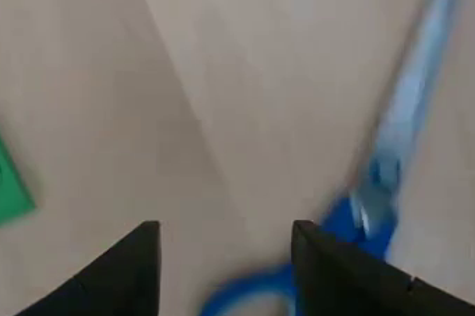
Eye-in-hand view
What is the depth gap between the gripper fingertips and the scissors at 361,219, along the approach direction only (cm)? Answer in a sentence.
The remaining forward travel before the fingers are even with the scissors at 361,219 is 6.7 cm.
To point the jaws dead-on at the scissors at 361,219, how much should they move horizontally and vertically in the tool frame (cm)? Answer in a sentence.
The alignment correction needed for the scissors at 361,219 in the gripper's own frame is 6.3 cm to the right and 3.0 cm down.
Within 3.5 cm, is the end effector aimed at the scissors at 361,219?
No
